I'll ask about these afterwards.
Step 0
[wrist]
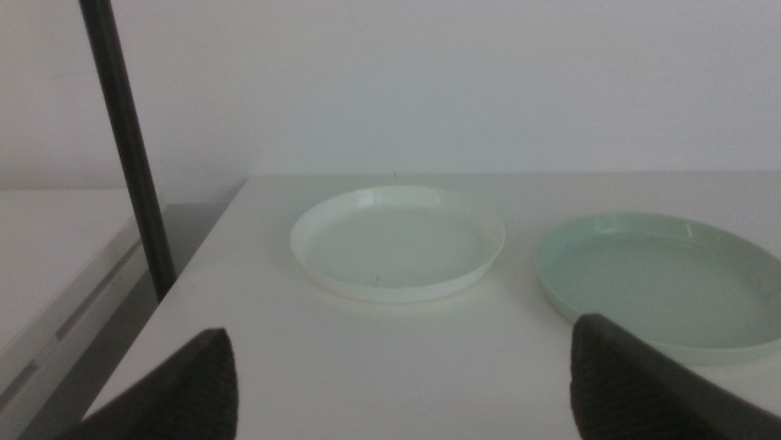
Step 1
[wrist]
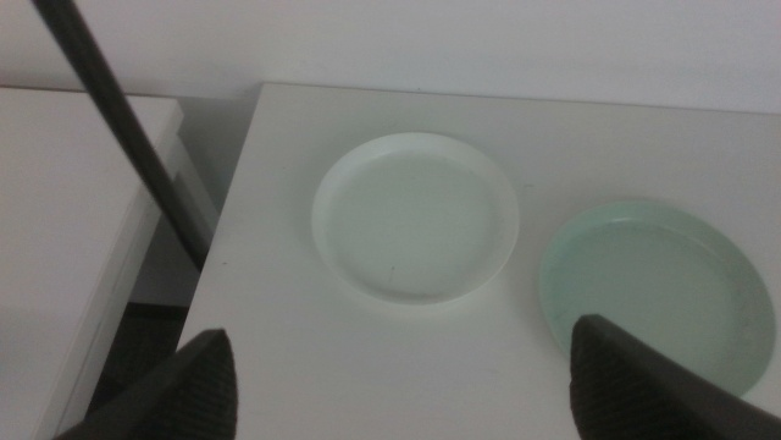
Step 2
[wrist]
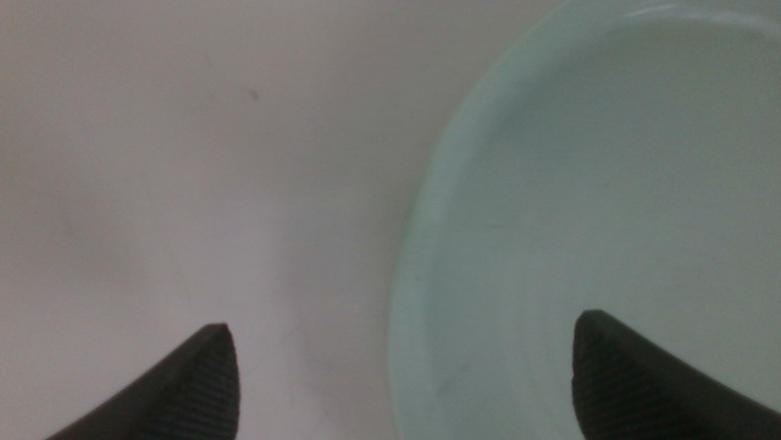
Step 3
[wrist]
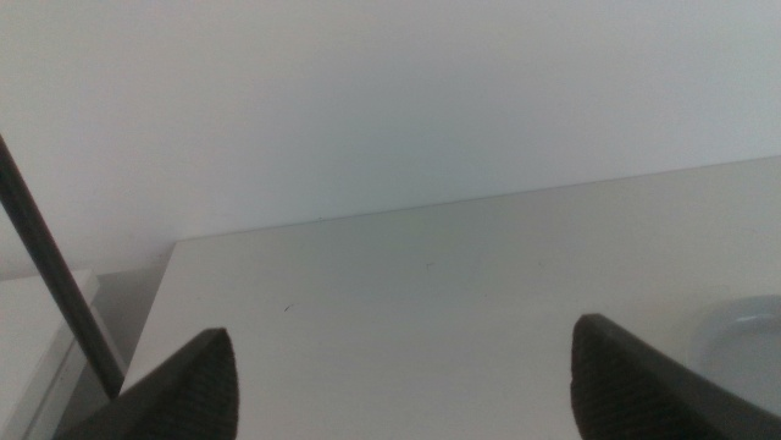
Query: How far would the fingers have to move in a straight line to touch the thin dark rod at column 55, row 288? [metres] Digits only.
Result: 0.410
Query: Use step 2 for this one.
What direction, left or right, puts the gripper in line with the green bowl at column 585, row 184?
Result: right
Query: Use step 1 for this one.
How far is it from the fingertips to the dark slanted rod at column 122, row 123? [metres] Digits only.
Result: 0.324
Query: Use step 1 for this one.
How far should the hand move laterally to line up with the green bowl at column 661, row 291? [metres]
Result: right by 0.233
